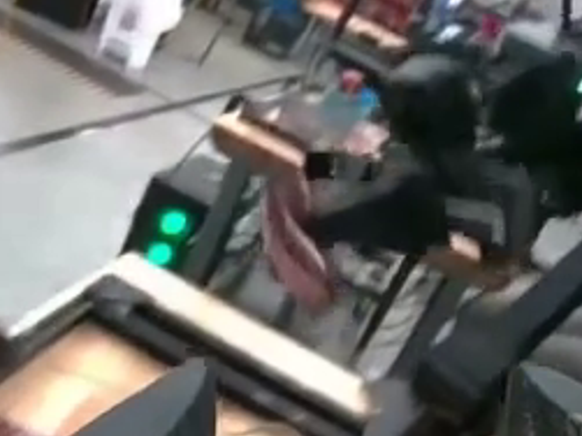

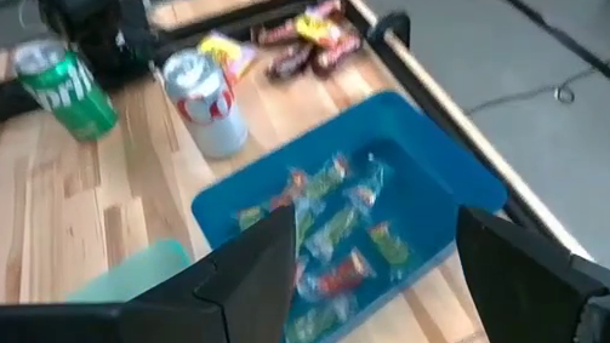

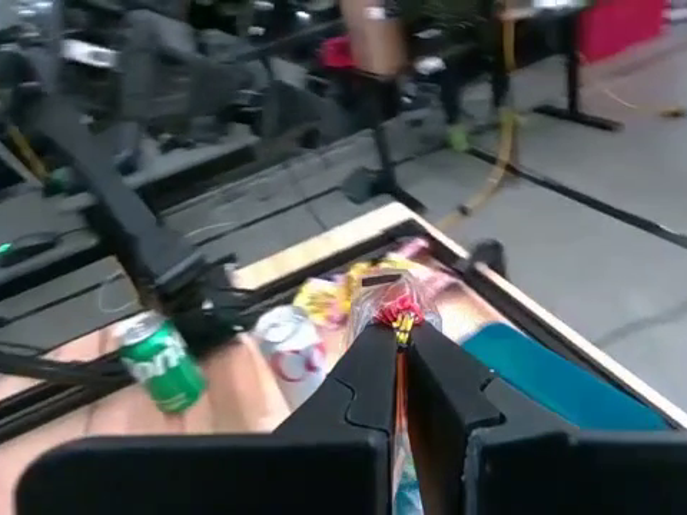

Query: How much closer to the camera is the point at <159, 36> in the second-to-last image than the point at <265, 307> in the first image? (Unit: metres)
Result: 2.12
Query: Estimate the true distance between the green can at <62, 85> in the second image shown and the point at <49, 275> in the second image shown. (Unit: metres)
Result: 0.21
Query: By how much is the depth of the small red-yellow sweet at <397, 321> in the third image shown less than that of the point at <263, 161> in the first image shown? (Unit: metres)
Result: 1.66
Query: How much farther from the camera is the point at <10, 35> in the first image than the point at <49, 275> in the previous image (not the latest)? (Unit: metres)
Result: 4.49
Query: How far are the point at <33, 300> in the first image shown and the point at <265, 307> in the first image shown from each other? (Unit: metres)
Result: 0.82
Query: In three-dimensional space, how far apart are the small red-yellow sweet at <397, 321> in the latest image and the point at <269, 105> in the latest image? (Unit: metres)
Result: 0.25
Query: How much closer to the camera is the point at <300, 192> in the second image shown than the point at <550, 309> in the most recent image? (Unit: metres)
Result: 1.30
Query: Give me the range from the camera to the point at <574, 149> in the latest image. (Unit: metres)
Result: 2.73
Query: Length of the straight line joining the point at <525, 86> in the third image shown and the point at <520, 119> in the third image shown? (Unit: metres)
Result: 0.62
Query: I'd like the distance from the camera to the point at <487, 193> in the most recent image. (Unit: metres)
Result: 2.57
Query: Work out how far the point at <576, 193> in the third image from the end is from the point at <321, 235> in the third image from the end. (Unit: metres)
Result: 0.21
